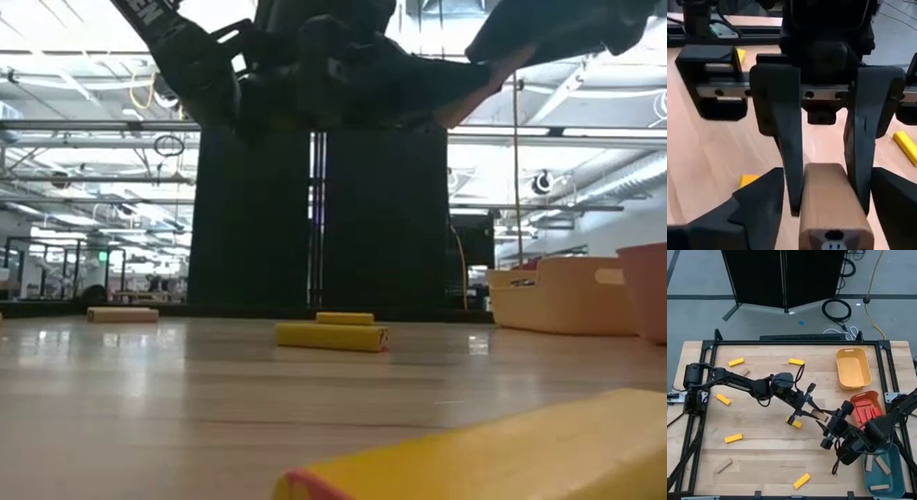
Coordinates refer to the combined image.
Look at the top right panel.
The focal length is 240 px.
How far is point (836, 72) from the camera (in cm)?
15.2
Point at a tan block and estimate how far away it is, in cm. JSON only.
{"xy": [832, 207], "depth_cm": 8.3}
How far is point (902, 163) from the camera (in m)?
0.418
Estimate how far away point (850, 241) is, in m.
0.071
